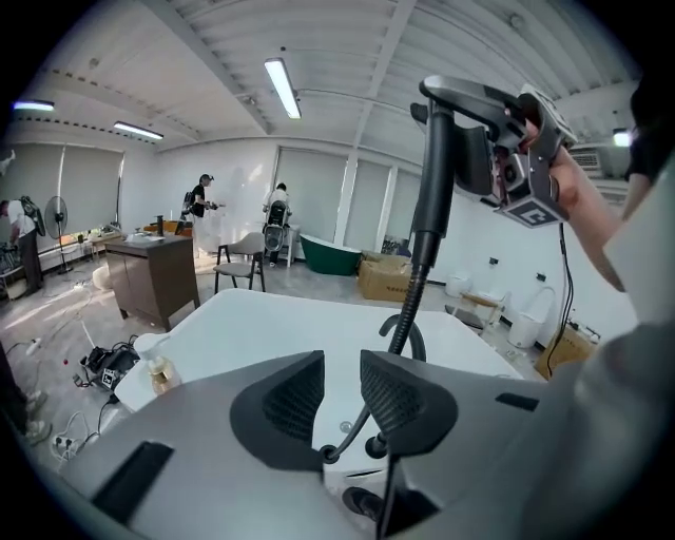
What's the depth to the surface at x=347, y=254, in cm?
Estimated at 311.4 cm.

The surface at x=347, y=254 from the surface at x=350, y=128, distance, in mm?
That's roughly 2541 mm.

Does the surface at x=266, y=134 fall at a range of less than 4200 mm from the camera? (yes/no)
yes

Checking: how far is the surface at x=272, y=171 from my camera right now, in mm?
Maybe 3047 mm.

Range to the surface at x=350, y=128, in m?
The camera is 2.486 m from the surface at x=350, y=128.

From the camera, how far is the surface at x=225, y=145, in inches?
It's 107.1 in away.

